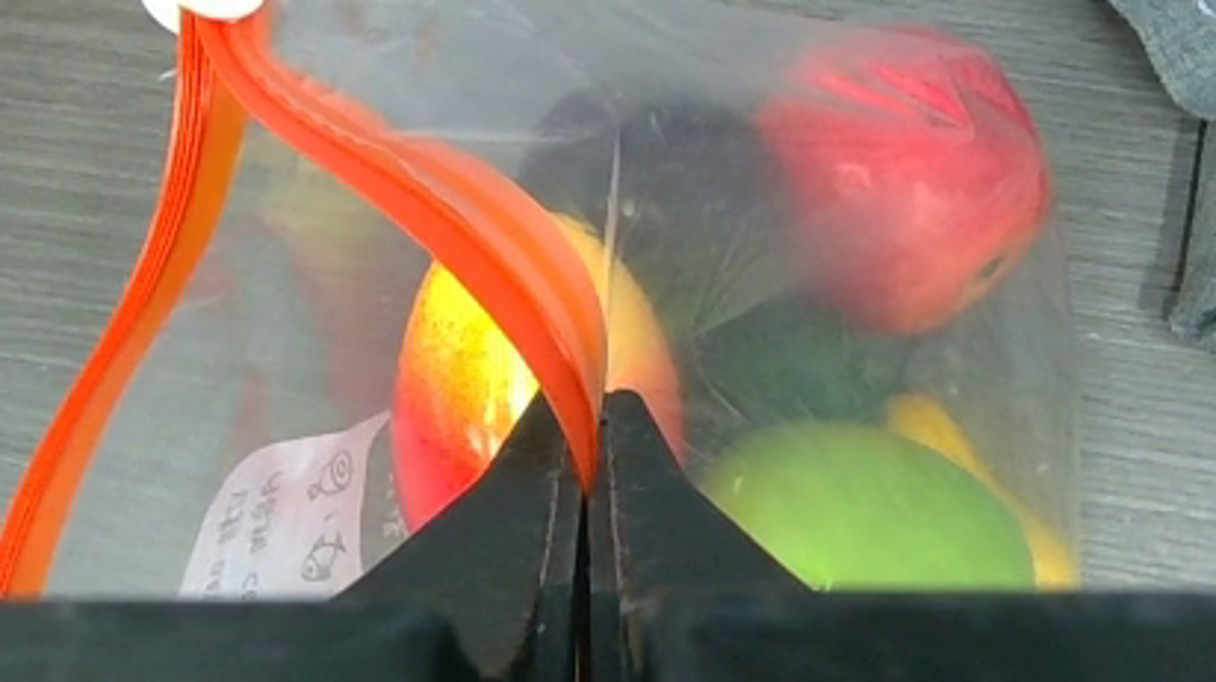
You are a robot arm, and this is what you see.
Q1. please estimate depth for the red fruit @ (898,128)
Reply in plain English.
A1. In camera coordinates, the red fruit @ (898,128) has a depth of 350mm.

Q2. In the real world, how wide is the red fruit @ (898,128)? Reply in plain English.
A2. The span of the red fruit @ (898,128) from edge to edge is 77mm.

